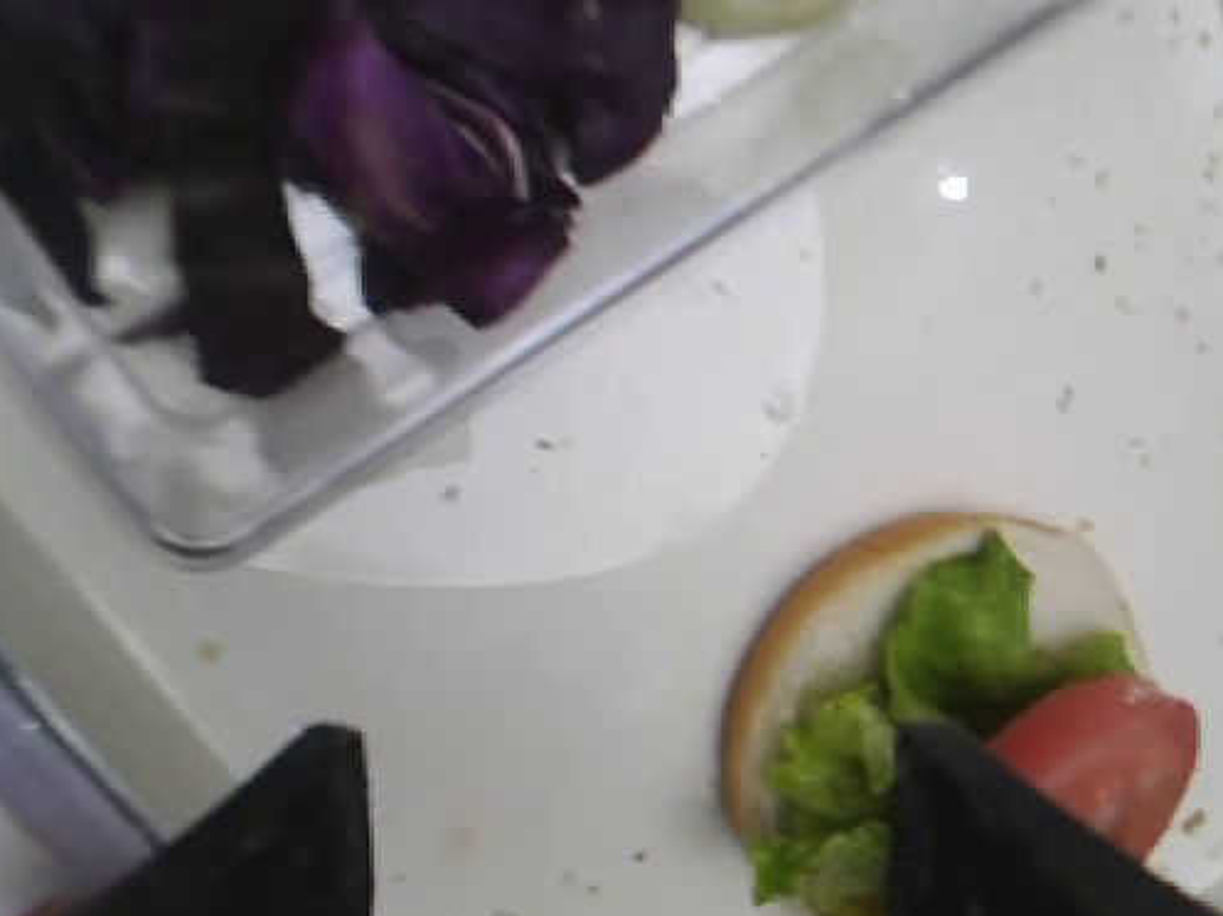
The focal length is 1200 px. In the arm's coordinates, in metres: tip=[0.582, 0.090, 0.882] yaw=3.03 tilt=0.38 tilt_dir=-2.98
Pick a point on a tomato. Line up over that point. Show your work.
Tomato: at (1106, 744)
Where the gripper would land: (432, 560)
Offset right in the picture ≈ 0.103 m
Offset up in the picture ≈ -0.031 m
Picture right, in the arm's axes = (cos(yaw), sin(yaw)) = (cos(3.03), sin(3.03)) = (-0.994, 0.111)
Picture up, in the arm's axes = (-sin(yaw), cos(yaw)) = (-0.111, -0.994)
Move = offset right × picture right + offset up × picture up = 0.103 × (-0.994, 0.111) + (-0.031) × (-0.111, -0.994) = (-0.099, 0.042) m
Target = tip + move = (0.582, 0.090) + (-0.099, 0.042) = (0.483, 0.132) m
Length of the move = √((-0.099)² + 0.042²) = 0.108 m
Lined up before the move (within 0.02 m)? 0.108 ≥ 0.02, so no
